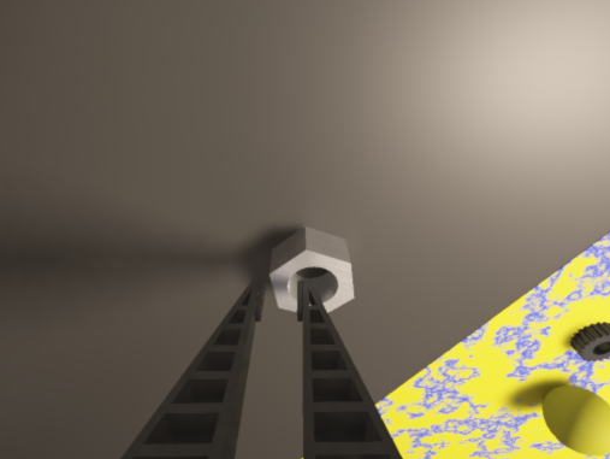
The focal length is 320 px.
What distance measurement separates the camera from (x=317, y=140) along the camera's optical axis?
13.8 centimetres

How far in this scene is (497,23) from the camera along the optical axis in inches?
4.61

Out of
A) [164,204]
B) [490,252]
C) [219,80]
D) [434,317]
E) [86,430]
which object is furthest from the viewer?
[86,430]

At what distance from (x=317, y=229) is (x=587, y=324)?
19.1cm

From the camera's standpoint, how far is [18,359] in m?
0.21

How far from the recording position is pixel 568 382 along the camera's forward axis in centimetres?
24.0

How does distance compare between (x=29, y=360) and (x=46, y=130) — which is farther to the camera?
(x=29, y=360)

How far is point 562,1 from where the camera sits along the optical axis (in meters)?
0.11

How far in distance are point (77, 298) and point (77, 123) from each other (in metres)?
0.10

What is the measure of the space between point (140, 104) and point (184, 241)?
0.07 metres

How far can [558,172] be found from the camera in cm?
15.0

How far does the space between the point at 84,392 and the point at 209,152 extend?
21.2 centimetres

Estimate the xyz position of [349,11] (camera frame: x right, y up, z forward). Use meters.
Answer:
(0.016, 0.078, 0.114)

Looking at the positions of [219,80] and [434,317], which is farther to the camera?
[434,317]

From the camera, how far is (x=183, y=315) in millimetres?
193

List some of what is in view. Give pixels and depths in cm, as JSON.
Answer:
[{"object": "nut", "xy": [312, 253], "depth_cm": 14.5}, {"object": "ball", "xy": [580, 419], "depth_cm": 21.2}, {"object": "gear", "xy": [593, 337], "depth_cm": 20.0}]

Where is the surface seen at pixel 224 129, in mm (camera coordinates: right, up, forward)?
(-34, 42, 135)

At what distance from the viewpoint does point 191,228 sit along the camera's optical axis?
0.16m
